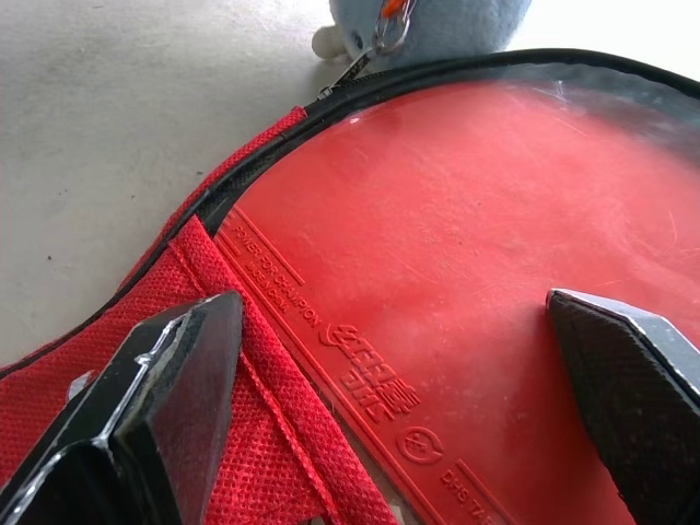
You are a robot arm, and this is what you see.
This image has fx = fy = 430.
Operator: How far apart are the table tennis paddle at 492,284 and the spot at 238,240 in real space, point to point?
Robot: roughly 2.6 inches
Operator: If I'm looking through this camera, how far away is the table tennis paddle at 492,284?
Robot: roughly 4.2 inches
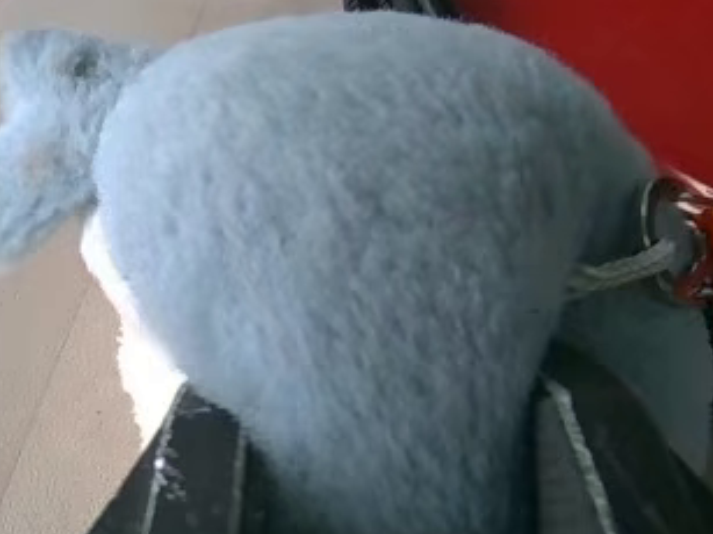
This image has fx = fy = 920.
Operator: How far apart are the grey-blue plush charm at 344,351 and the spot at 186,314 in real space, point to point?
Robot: roughly 0.5 inches
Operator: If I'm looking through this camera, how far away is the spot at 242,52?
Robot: roughly 3.3 inches
